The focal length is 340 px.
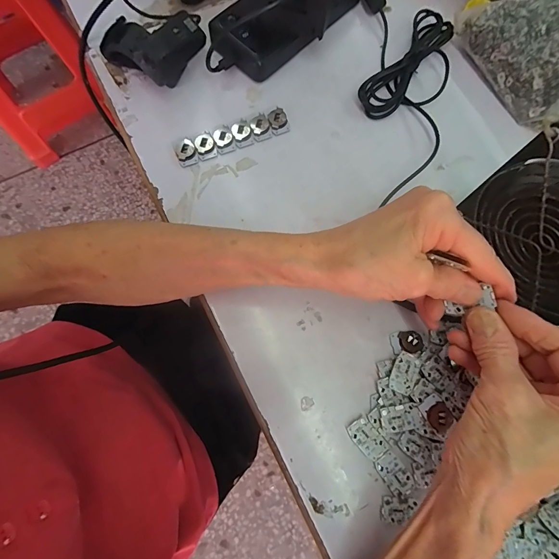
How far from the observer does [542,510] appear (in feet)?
0.79

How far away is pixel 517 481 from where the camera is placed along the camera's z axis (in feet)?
0.55

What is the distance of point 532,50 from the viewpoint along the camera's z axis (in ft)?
1.01

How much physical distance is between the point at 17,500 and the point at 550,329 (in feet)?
1.08

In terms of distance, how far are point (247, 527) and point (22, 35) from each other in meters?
1.72

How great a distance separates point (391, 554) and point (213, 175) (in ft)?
1.00

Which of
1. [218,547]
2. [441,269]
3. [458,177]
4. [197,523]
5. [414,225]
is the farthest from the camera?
[218,547]

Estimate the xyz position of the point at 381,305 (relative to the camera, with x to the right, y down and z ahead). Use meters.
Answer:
(0.084, 0.021, 0.283)

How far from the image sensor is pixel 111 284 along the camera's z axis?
0.26m

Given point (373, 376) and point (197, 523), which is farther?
point (197, 523)

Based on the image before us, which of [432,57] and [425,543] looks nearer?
[425,543]

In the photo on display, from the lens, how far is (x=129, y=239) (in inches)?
9.50

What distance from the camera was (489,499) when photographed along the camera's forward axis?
6.82 inches

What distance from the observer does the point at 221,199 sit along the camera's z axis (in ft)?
1.01

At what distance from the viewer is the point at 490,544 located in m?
0.17

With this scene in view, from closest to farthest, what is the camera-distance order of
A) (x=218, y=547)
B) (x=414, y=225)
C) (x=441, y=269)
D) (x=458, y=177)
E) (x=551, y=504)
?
(x=414, y=225), (x=441, y=269), (x=551, y=504), (x=458, y=177), (x=218, y=547)

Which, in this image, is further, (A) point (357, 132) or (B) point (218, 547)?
(B) point (218, 547)

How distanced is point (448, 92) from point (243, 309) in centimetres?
28.9

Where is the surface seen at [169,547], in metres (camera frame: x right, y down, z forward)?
(-0.105, 0.256, 0.330)

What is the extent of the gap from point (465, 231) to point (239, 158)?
20.5 cm

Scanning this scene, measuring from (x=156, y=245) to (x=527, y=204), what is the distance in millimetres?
255

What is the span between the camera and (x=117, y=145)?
4.065ft

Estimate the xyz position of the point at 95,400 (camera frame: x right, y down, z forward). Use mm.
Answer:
(-182, 119, 341)
